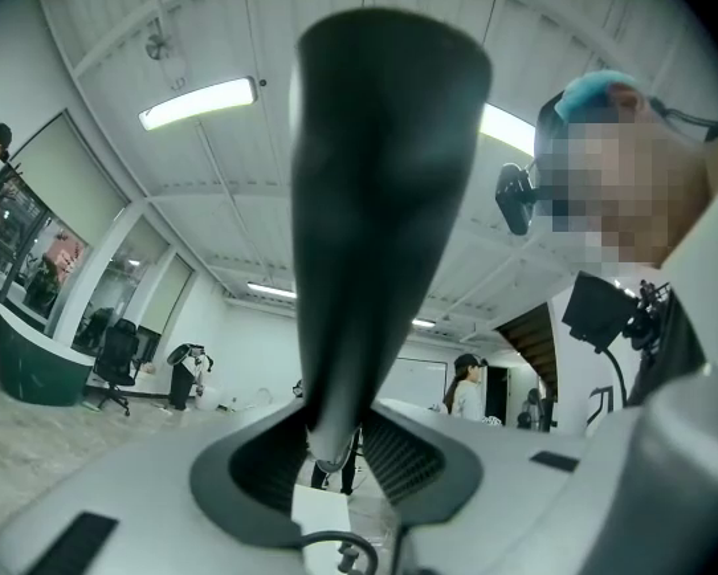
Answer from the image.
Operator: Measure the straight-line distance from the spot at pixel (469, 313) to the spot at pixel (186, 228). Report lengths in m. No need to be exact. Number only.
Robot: 5.05
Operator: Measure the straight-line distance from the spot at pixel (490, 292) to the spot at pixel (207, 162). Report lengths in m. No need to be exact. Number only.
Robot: 4.13
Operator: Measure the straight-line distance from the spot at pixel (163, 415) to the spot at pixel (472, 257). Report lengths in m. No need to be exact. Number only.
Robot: 4.79
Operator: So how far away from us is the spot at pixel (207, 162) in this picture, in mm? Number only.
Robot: 1568
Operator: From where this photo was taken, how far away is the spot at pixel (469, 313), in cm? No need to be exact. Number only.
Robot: 336
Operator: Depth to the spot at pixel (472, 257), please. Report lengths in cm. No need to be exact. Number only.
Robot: 237
